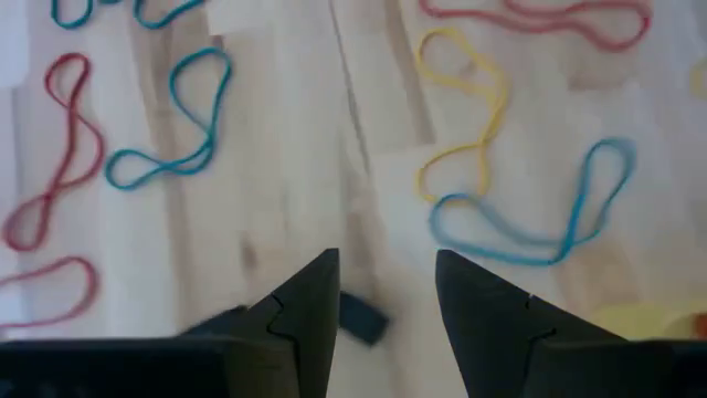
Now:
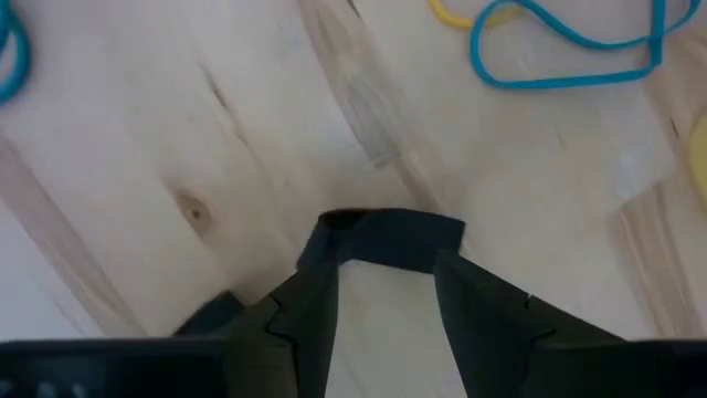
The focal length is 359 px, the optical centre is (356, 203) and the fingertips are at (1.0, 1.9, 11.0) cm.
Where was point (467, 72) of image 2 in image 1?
[426, 229]
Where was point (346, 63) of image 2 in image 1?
[355, 202]
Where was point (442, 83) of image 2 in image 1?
[409, 229]
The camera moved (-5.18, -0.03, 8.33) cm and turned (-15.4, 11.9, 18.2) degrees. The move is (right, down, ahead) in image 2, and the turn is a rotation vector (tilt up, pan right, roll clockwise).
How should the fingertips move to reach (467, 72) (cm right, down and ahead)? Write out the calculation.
In image 1: (426, 229)
Lens distortion: small
Without the rotation = (426, 229) rotated by (15.4, -11.9, -18.2) degrees = (341, 122)
Disparity in x = 341 − 467 = -126 px
Pixels from centre = 341 − 356 = -15 px
Depth = (focal length × move right − pixels from centre × move ahead) ÷ disparity = (359 × (-5.18) − (-15) × 8.33) ÷ (-126) = (-1859.62 − (-124.95)) ÷ (-126) = -1734.67 ÷ (-126) = 13.8 cm
Right of the camera = (x − centre x) × depth ÷ focal length = (467 − 356) × 13.8 ÷ 359 = 4.3 cm
Down from the camera = (y − centre y) × depth ÷ focal length = (72 − 203) × 13.8 ÷ 359 = -5.0 cm
From the fingertips = (right, down, depth) − fingertips = (4.3, -5.0, 13.8) − (1.0, 1.9, 11.0) = (3.3, -6.9, 2.8) cm
Between the fingers? no
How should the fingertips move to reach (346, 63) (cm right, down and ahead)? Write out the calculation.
In image 1: (355, 202)
Lens distortion: small
Without the rotation = (355, 202) rotated by (15.4, -11.9, -18.2) degrees = (262, 116)
Disparity in x = 262 − 346 = -84 px
Pixels from centre = 262 − 356 = -94 px
Depth = (focal length × move right − pixels from centre × move ahead) ÷ disparity = (359 × (-5.18) − (-94) × 8.33) ÷ (-84) = (-1859.62 − (-783.02)) ÷ (-84) = -1076.6 ÷ (-84) = 12.8 cm
Right of the camera = (x − centre x) × depth ÷ focal length = (346 − 356) × 12.8 ÷ 359 = -0.4 cm
Down from the camera = (y − centre y) × depth ÷ focal length = (63 − 203) × 12.8 ÷ 359 = -5.0 cm
From the fingertips = (right, down, depth) − fingertips = (-0.4, -5.0, 12.8) − (1.0, 1.9, 11.0) = (-1.4, -6.9, 1.8) cm
Between the fingers? no
